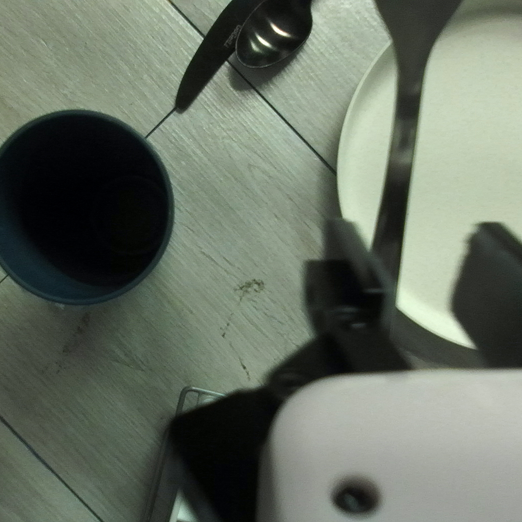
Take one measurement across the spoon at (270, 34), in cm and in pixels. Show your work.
True span ≈ 5.0 cm
Endpoints: (239, 34), (309, 34)
Apparent span = 309 - 239 = 70 px
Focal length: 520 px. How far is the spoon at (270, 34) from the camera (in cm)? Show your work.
Distance from the camera = focal length * true span / apparent span = 520 * 5.0 / 70 = 37.1 cm
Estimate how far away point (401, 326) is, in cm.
38.3
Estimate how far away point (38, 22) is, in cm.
38.2
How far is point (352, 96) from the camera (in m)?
0.36
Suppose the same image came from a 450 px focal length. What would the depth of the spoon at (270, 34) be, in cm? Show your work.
Distance from the camera = focal length * true span / apparent span = 450 * 5.0 / 70 = 32.1 cm
